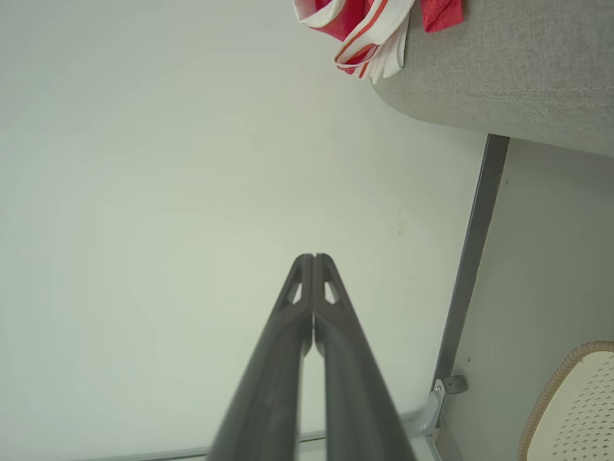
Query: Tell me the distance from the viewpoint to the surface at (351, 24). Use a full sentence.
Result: The surface at (351, 24) lies at roughly 10.7 in from the camera.
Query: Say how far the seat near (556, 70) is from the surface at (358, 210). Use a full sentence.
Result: The vector from the seat near (556, 70) to the surface at (358, 210) has a length of 19.2 in.
